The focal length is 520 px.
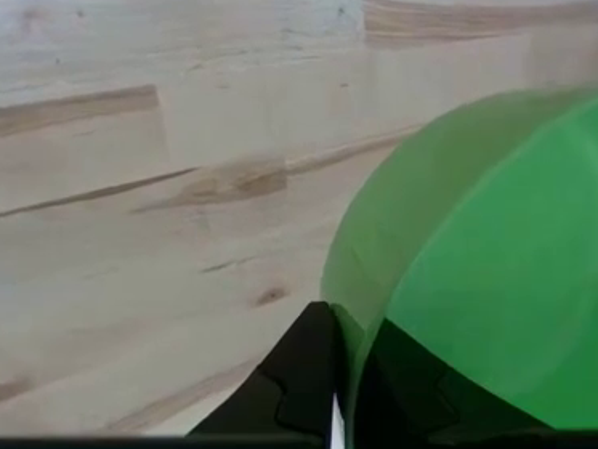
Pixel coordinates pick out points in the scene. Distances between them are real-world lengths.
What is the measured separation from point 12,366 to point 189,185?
122 mm

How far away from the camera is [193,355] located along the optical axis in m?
0.29

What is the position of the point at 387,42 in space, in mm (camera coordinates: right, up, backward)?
(53, 110, -319)

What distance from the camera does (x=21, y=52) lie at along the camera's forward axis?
8.74 inches

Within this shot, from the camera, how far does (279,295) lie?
317 mm

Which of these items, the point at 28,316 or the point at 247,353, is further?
the point at 247,353

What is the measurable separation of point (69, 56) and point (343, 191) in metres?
0.17

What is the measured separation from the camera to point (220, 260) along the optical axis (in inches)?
11.45

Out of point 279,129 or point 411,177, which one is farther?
point 279,129

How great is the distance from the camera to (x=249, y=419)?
6.1 cm

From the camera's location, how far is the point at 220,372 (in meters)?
0.31

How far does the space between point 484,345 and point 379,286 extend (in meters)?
0.07

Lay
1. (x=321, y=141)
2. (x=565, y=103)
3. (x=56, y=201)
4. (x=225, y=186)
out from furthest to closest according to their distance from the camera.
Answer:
(x=321, y=141), (x=225, y=186), (x=56, y=201), (x=565, y=103)

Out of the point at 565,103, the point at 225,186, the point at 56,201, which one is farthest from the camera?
the point at 225,186

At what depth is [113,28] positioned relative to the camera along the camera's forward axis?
9.40 inches

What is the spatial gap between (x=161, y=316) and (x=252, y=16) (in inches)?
6.48

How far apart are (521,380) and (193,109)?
19.5 centimetres

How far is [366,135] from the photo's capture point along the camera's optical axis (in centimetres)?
32.6

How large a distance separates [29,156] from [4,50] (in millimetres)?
44

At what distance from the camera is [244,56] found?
274 millimetres

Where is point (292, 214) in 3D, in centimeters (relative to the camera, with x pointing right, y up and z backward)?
(-0.4, 0.6, -31.0)

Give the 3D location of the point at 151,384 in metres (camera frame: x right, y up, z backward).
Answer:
(-0.082, -0.088, -0.285)

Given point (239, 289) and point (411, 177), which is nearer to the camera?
point (411, 177)
